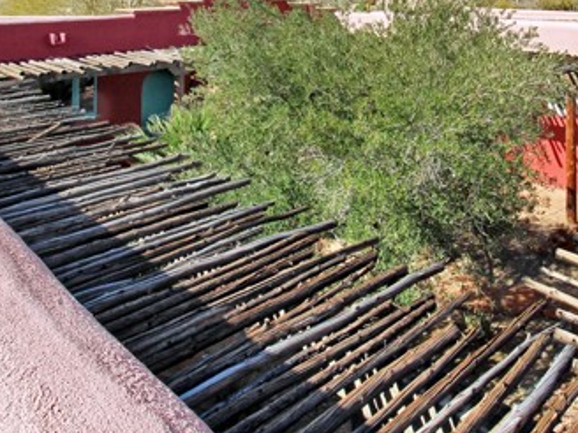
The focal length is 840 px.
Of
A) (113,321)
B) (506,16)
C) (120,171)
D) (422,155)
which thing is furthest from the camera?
(506,16)

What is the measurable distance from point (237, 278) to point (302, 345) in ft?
2.47

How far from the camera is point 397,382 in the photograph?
12.6 ft

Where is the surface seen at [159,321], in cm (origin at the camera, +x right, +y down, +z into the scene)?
(-59, 48, 394)

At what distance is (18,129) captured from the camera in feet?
24.9

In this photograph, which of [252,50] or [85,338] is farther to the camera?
[252,50]

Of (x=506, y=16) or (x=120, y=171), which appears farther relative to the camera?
(x=506, y=16)

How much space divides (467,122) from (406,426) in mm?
7451

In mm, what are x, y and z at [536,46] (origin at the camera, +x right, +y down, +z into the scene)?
(4675, -3211, 15303)

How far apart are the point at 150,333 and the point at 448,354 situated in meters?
1.37

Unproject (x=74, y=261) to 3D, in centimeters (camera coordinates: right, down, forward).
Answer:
(-111, 23, 451)

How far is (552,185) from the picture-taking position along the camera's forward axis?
16593 millimetres

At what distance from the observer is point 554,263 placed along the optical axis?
13.0 m

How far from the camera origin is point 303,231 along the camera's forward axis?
4971mm

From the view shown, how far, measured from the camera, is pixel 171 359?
3610mm

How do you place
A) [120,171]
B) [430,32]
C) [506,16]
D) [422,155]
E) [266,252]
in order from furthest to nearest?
[506,16] → [430,32] → [422,155] → [120,171] → [266,252]

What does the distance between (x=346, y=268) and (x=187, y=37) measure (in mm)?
15398

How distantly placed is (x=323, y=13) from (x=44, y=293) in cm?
1414

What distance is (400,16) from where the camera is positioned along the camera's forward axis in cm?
1270

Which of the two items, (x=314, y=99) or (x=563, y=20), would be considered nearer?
(x=314, y=99)

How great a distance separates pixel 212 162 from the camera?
1160 centimetres

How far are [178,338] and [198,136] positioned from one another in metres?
9.59

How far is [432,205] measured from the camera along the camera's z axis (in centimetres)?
1031
